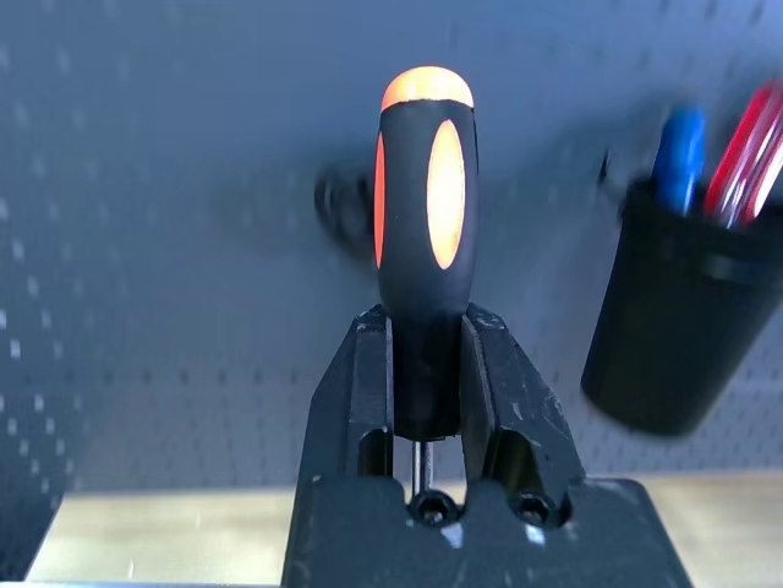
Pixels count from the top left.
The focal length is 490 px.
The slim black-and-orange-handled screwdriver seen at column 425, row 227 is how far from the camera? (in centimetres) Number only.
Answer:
11.2
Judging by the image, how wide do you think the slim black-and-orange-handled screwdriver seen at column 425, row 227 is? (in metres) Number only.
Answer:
0.024
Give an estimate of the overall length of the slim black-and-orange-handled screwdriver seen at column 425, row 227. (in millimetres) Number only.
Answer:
90
